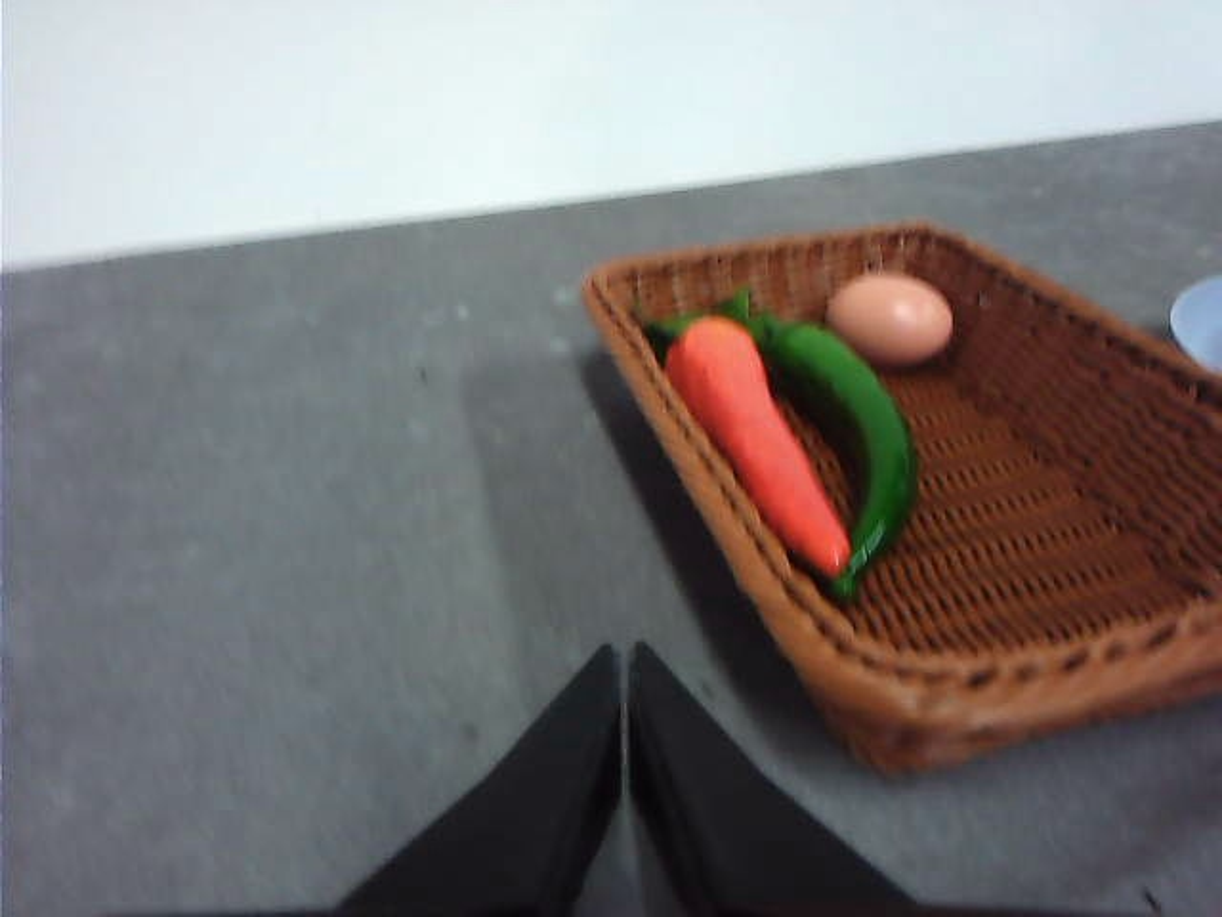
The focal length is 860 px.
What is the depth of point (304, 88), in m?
0.64
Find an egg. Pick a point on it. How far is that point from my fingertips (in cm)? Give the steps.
Where the fingertips would meet: pixel (632, 667), depth: about 12.3 cm
Egg: pixel (888, 316), depth: about 40.7 cm
Ahead = object depth - fingertip depth = 40.7 - 12.3 = 28.4 cm
Right of the fingertips: about 12.2 cm
Down from the fingertips: about -9.7 cm
Straight-line distance = sqrt(ahead^2 + right^2 + down^2) = sqrt(28.4^2 + 12.2^2 + (-9.7)^2) = 32.4 cm
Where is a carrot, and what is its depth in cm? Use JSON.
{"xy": [715, 367], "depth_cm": 34.8}
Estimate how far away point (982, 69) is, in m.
0.78
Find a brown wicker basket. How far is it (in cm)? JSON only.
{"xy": [1045, 597], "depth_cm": 28.9}
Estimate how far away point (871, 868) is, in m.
0.07
